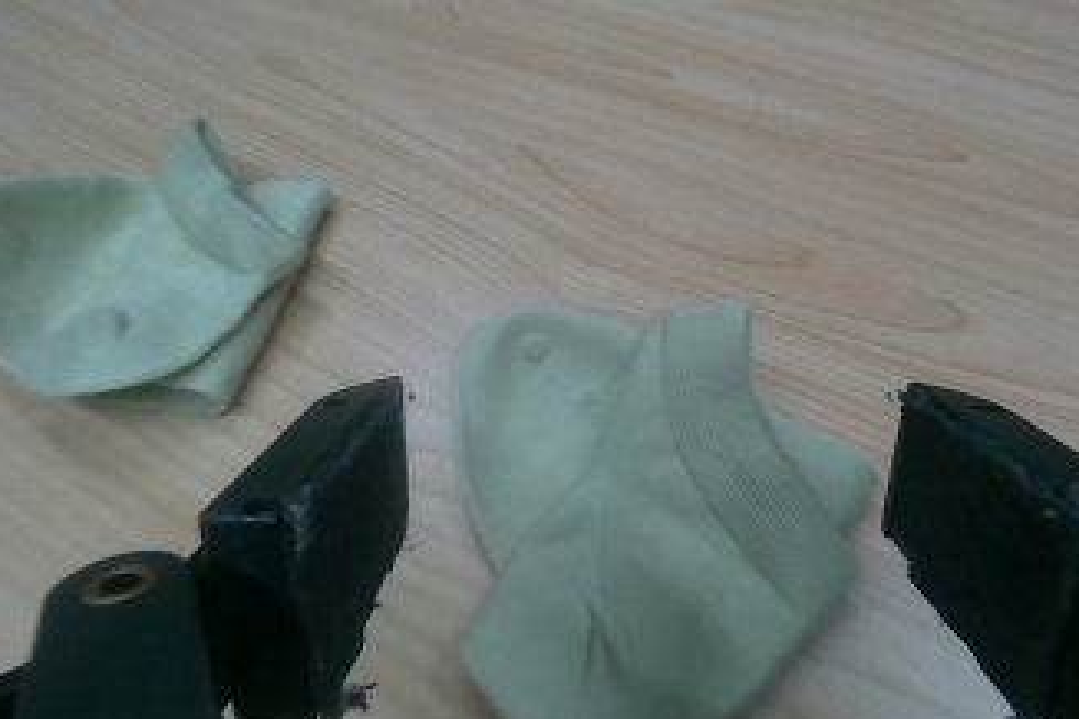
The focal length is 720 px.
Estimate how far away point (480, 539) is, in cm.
15.9
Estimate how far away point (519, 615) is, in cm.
14.1
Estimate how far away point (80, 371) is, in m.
0.173
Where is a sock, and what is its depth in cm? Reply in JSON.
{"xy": [668, 502], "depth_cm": 14.7}
